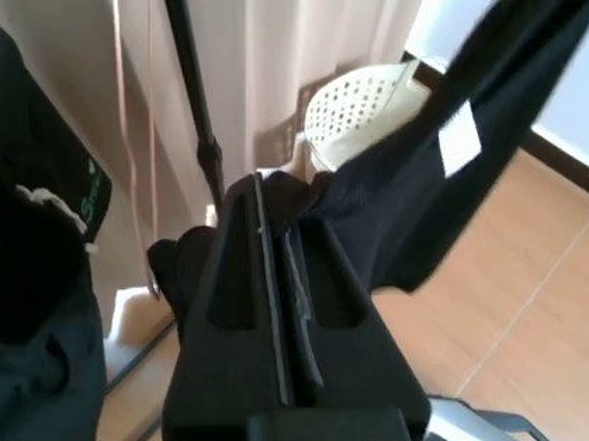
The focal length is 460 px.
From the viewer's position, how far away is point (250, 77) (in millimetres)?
928

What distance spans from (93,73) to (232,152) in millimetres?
513

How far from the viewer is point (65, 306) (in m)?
0.399

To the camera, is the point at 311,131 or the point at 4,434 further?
the point at 311,131

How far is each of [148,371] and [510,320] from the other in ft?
3.238

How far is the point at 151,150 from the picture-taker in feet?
2.743

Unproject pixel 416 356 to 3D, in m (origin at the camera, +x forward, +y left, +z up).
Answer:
(1.271, -0.315, -0.356)

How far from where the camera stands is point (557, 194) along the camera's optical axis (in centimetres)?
151.8

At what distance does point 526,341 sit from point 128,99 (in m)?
1.177

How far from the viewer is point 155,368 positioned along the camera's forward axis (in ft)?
3.969

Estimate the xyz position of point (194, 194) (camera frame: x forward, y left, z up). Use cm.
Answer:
(110.5, 24.5, 6.5)

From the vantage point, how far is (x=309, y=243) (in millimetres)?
101

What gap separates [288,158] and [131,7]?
0.866 metres

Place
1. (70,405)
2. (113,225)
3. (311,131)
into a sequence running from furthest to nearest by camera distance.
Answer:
(311,131)
(113,225)
(70,405)

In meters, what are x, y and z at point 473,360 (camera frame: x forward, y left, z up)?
(1.276, -0.459, -0.364)

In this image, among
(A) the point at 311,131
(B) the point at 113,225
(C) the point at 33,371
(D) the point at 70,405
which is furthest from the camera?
(A) the point at 311,131

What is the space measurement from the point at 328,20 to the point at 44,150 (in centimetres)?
79.9

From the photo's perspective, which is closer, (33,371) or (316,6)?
(33,371)

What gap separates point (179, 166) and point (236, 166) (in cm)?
27.4

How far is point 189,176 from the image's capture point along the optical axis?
1027 mm

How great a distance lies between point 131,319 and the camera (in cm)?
125.9

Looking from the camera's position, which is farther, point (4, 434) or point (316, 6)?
point (316, 6)

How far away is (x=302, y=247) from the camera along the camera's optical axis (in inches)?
3.91
